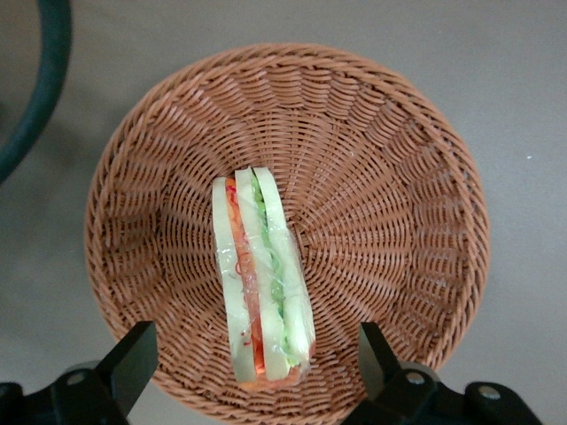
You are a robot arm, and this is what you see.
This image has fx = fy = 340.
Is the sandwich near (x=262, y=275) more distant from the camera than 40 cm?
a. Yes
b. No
b
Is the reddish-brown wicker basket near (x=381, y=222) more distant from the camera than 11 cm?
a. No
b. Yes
b
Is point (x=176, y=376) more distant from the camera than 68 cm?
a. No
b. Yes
a
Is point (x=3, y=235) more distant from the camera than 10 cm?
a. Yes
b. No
a
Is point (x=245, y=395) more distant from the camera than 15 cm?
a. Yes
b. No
a
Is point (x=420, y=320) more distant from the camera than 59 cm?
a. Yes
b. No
b
